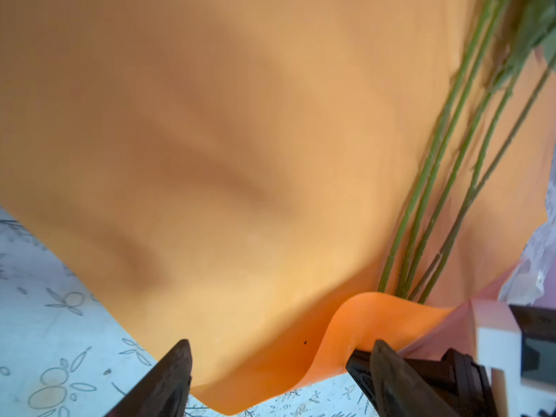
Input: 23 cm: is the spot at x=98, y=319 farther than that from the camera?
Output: no
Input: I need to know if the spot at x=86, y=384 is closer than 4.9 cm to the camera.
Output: no
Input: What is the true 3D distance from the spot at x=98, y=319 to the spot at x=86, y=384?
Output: 3.2 cm
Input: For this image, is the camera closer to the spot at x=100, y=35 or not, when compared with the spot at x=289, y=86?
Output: yes
